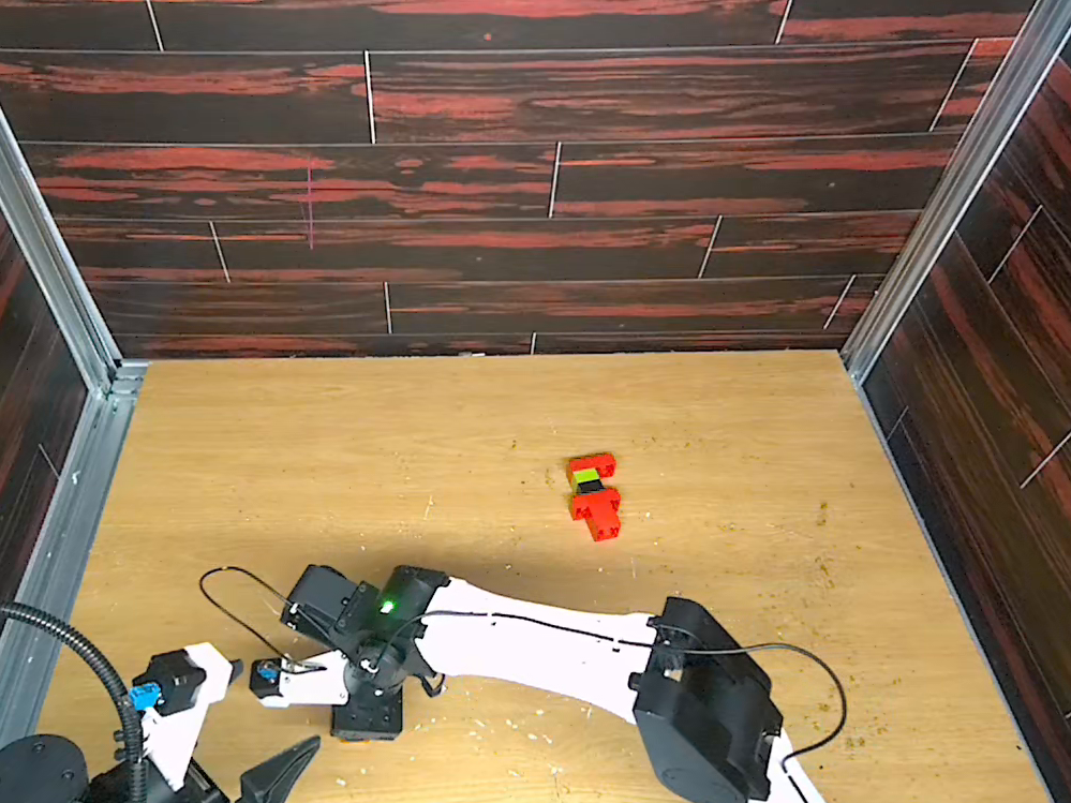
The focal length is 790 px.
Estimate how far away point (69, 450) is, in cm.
118.2
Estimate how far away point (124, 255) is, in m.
1.093
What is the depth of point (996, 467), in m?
0.939
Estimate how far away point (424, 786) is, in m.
0.838
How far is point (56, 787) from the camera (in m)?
0.446
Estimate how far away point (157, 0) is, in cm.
83.2
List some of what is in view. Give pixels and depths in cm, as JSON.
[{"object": "black corrugated left hose", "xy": [62, 637], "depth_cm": 47.7}]
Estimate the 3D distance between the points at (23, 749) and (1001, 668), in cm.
104.9
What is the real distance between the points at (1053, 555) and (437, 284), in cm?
80.7
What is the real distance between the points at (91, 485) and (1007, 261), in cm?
121.1
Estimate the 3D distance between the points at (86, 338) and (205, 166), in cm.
36.0
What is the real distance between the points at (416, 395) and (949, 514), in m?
0.747
